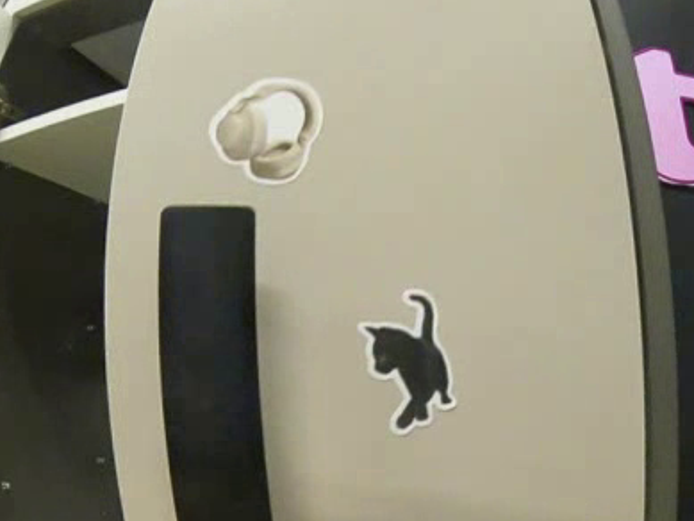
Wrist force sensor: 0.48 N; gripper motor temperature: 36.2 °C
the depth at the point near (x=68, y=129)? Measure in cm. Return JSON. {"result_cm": 44.8}
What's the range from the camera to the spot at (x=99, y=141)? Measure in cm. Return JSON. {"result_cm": 48.4}
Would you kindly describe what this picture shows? The picture shows a close view of a beige panel with a dark rectangular strip, a black cat sticker and a beige and white sticker, with part of a pink shape at the right edge.
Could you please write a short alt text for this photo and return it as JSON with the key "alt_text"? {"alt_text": "A beige panel with a dark rectangular area and two white-edged stickers, one of them showing a black cat."}
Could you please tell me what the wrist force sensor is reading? The wrist force sensor is reading 0.48 N.
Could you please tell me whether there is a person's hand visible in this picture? No, there is no hand visible in this picture.
